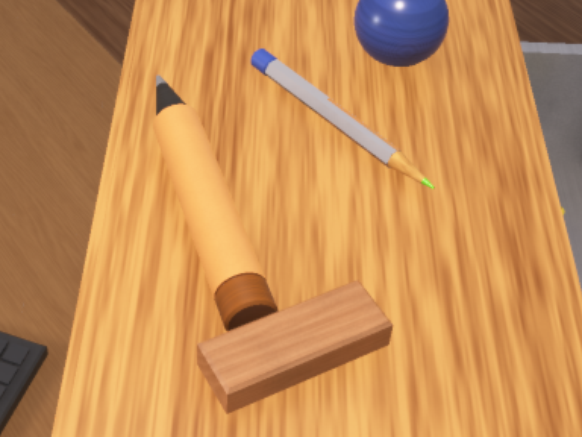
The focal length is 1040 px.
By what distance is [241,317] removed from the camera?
0.342m

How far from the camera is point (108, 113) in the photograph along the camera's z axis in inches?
40.06

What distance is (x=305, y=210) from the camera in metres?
0.394

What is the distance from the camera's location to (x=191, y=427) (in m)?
0.327

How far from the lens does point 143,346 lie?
1.136 ft

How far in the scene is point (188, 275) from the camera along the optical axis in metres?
0.369

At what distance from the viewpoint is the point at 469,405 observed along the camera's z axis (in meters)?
0.340
